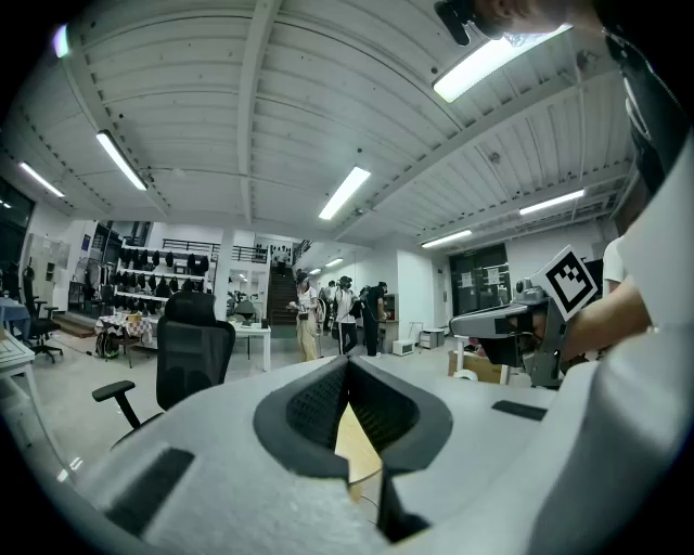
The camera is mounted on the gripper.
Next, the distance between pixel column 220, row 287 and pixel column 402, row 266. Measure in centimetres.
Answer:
about 416.5 centimetres
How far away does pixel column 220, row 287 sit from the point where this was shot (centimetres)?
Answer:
about 280.8 centimetres
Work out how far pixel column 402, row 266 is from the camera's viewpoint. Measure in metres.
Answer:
about 4.019 metres
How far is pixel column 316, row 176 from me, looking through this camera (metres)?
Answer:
about 2.215 metres
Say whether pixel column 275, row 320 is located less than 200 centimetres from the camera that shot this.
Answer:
no
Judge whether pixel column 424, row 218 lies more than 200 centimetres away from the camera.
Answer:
yes
